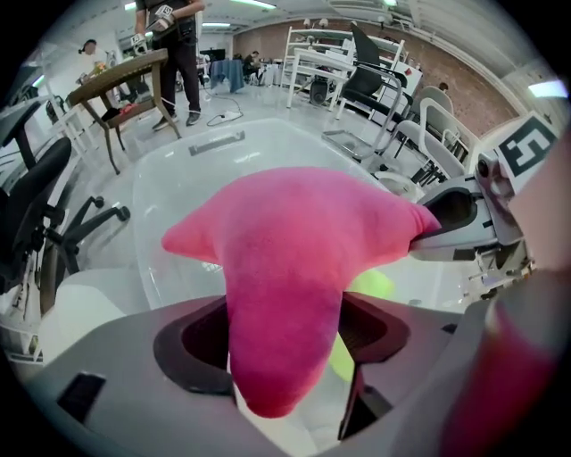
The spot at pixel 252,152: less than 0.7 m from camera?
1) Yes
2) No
1
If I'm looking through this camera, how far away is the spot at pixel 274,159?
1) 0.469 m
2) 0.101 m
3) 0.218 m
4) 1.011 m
1
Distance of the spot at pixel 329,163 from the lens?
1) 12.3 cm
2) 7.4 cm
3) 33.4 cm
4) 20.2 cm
3
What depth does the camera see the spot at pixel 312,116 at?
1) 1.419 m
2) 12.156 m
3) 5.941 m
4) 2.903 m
1
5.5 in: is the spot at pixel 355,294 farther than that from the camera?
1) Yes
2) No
2
